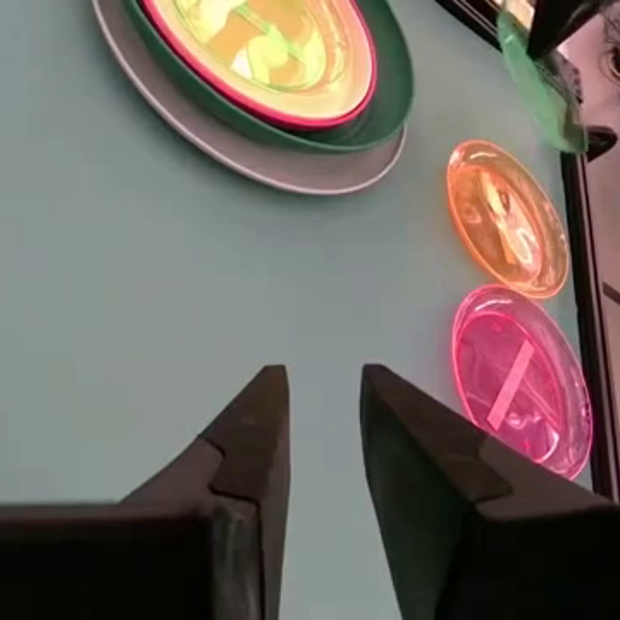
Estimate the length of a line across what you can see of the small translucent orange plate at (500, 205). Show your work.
Physical size: about 15.8 cm
Edge pixels: (462, 143), (549, 296)
Size in the image = sqrt((549 - 462)^2 + (296 - 143)^2) = 176 px
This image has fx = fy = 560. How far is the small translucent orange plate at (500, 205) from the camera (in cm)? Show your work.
Distance = focal length * physical size / size in the image = 560 * 15.8 / 176 = 50.3 cm
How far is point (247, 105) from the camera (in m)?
0.35
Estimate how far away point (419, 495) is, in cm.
7.7
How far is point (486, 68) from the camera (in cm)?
61.3
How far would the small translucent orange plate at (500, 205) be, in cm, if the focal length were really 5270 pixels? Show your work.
Distance = focal length * physical size / size in the image = 5270 * 15.8 / 176 = 473.1 cm
